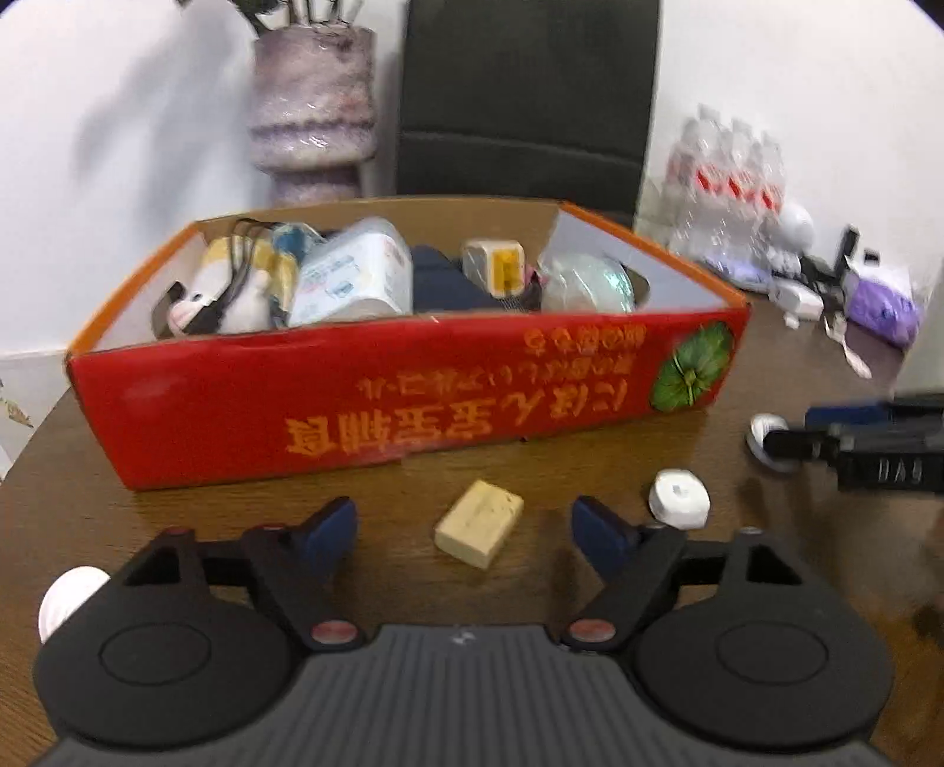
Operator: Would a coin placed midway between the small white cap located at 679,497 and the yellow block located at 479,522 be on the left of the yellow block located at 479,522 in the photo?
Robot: no
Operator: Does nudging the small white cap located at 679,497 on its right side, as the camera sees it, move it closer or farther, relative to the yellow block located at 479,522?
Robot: closer
